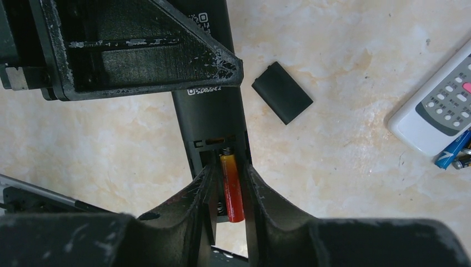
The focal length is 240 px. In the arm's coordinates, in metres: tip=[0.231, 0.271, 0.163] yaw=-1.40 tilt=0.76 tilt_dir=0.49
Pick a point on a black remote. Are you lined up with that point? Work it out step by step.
Black remote: pixel (208, 117)
Going straight down, the gripper lands at: (229, 168)
Offset right in the picture ≈ -0.010 m
Offset up in the picture ≈ 0.032 m
Picture right, in the arm's axes = (cos(yaw), sin(yaw)) = (cos(-1.40), sin(-1.40)) = (0.170, -0.985)
Picture up, in the arm's axes = (-sin(yaw), cos(yaw)) = (0.985, 0.170)
Move = offset right × picture right + offset up × picture up = -0.010 × (0.170, -0.985) + 0.032 × (0.985, 0.170) = (0.030, 0.015) m
Target = tip + move = (0.231, 0.271) + (0.030, 0.015) = (0.261, 0.286) m
Length of the move = √(0.030² + 0.015²) = 0.034 m
Lined up (within 0.02 m)? 0.034 ≥ 0.02, so no
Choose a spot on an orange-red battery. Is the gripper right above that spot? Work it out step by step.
Orange-red battery: pixel (232, 192)
Going straight down, the gripper lands at: (229, 168)
Offset right in the picture ≈ 0.003 m
Offset up in the picture ≈ -0.015 m
Picture right, in the arm's axes = (cos(yaw), sin(yaw)) = (cos(-1.40), sin(-1.40)) = (0.170, -0.985)
Picture up, in the arm's axes = (-sin(yaw), cos(yaw)) = (0.985, 0.170)
Move = offset right × picture right + offset up × picture up = 0.003 × (0.170, -0.985) + (-0.015) × (0.985, 0.170) = (-0.014, -0.006) m
Target = tip + move = (0.231, 0.271) + (-0.014, -0.006) = (0.217, 0.265) m
Length of the move = √((-0.014)² + (-0.006)²) = 0.015 m
Lined up (within 0.02 m)? 0.015 < 0.02, so yes
